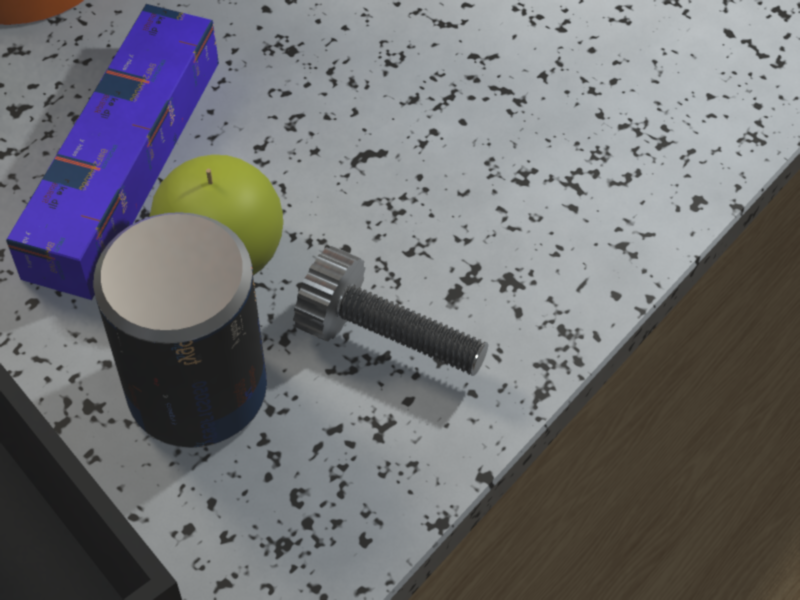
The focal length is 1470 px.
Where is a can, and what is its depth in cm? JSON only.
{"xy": [183, 328], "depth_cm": 66.7}
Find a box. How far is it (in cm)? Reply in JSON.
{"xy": [114, 150], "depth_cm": 81.6}
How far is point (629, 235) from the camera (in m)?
0.834
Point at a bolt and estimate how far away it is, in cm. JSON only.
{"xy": [346, 302], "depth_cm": 77.2}
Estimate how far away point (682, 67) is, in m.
0.906
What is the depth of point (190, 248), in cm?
69.2
